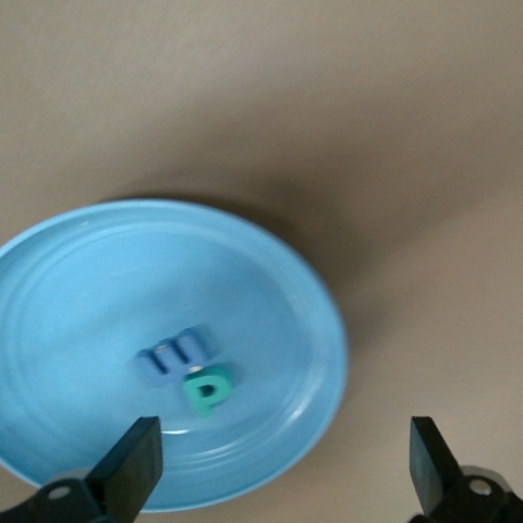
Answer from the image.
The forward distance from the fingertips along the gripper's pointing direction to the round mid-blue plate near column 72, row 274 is 5.1 centimetres.
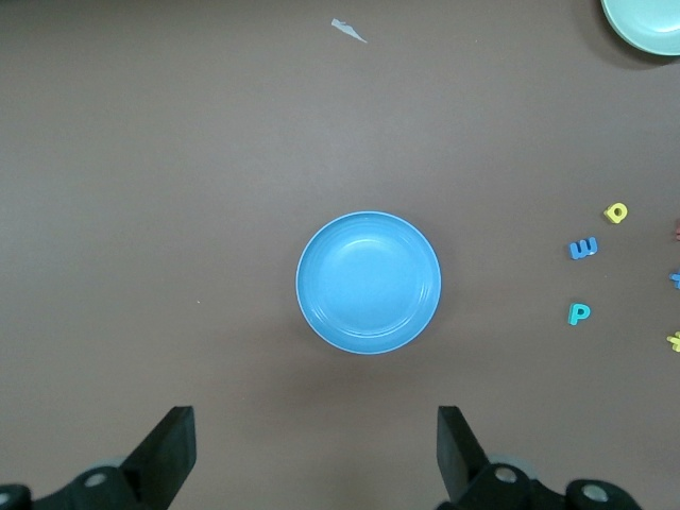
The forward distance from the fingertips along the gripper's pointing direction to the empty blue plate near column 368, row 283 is 41.6 centimetres.
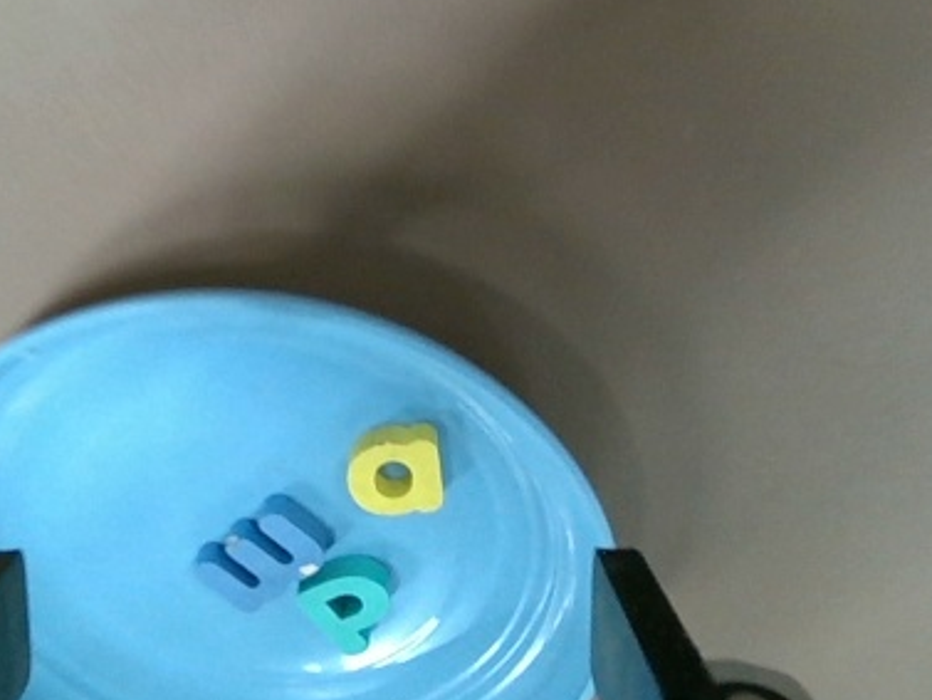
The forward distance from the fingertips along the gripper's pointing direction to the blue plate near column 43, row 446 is 9.3 centimetres.
